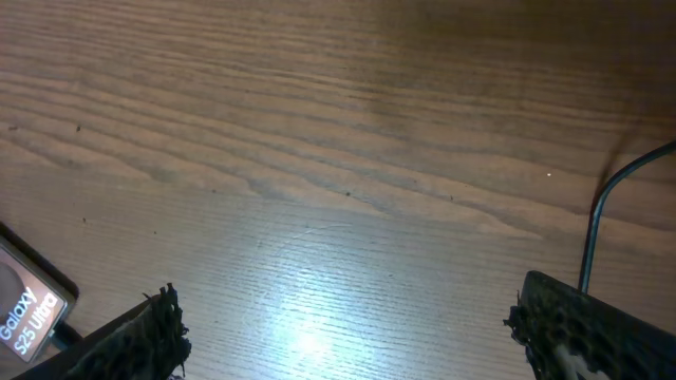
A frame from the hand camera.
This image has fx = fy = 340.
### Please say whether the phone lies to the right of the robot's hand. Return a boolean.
false

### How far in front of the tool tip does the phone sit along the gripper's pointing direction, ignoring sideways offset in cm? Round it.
14cm

